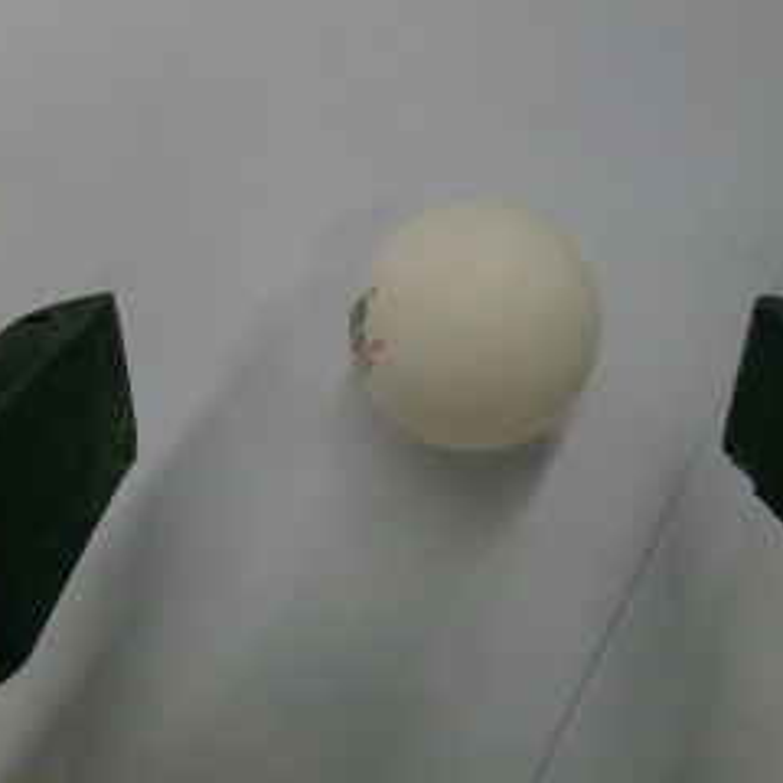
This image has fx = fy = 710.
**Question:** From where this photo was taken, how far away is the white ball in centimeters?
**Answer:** 9.8 centimetres

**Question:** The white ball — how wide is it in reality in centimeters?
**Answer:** 3.7 centimetres

